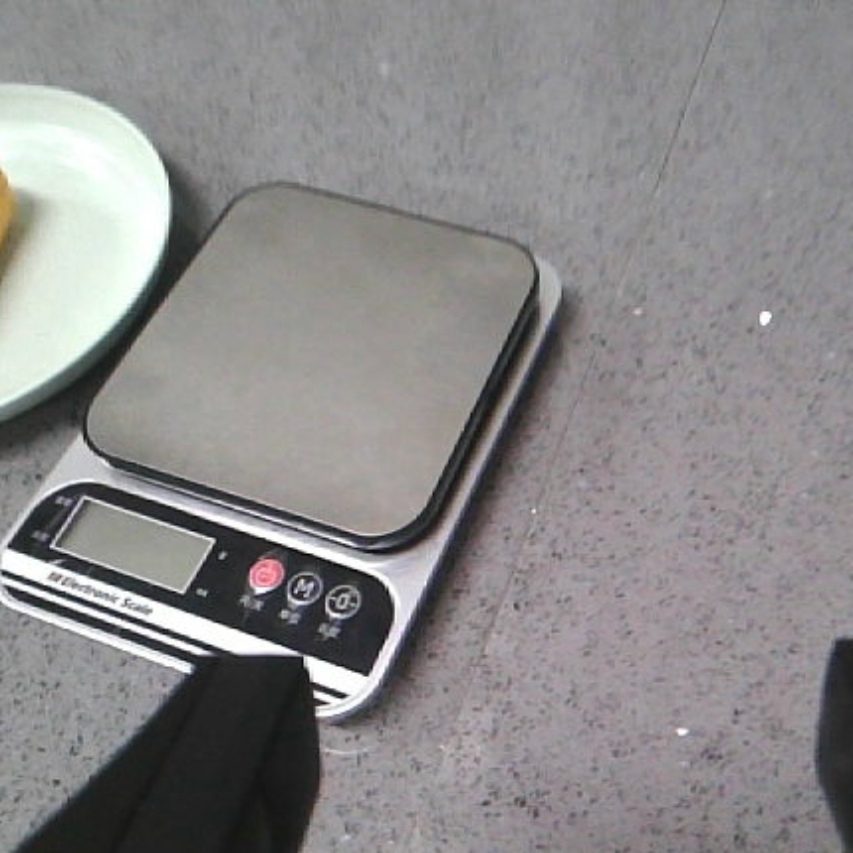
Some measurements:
[request] If you were moving the plate seen at (72, 272) instead, would you move it left or right, as the camera sees it, to put it dead centre?
[reply] right
[request] In standard image coordinates, is the x value of the scale seen at (266, 481) greater than half the image width?
[reply] no
[request] If the camera pans right, does the scale seen at (266, 481) leave the frame later or earlier than whatever is at the centre right now?
[reply] earlier
